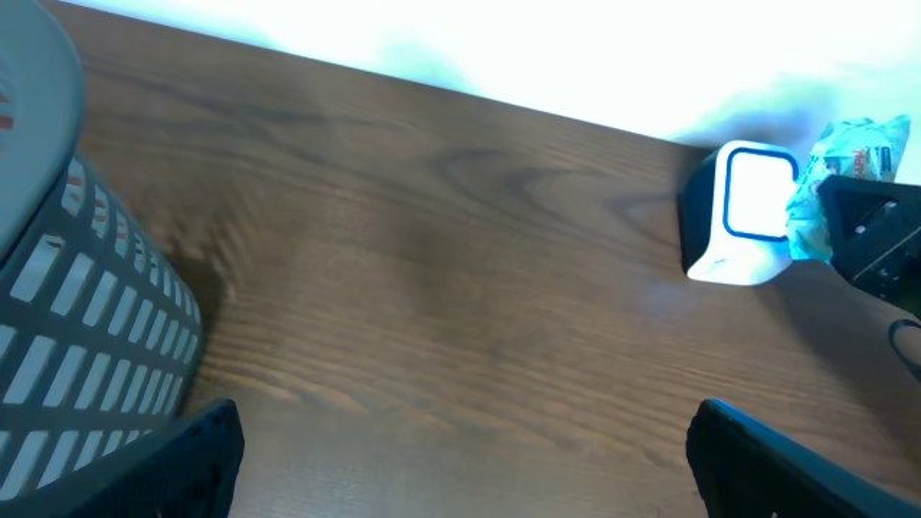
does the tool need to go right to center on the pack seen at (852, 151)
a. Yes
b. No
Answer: a
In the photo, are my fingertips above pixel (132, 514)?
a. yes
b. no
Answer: a
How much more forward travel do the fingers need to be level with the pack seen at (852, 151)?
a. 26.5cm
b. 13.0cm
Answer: a
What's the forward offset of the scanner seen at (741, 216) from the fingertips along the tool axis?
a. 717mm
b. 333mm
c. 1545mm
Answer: b
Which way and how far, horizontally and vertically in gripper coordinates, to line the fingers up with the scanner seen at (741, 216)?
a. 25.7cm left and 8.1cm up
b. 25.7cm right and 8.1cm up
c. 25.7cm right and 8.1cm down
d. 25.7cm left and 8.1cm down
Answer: c
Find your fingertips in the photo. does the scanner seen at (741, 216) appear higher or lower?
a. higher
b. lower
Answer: a
